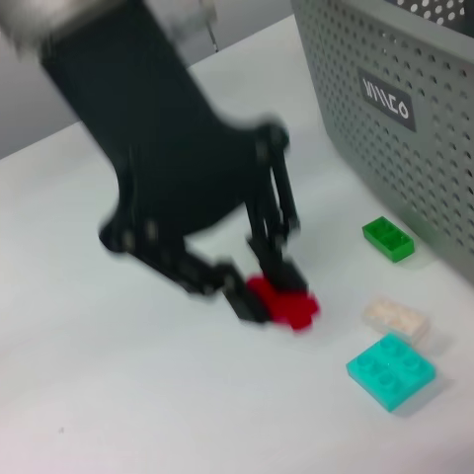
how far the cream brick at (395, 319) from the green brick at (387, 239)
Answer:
I'd say 6.0 cm.
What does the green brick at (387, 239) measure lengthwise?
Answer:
Probably 3.3 cm.
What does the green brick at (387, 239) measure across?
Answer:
My estimate is 1.8 cm.
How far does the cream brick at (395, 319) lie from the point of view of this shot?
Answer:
Roughly 33.0 cm from the viewpoint.
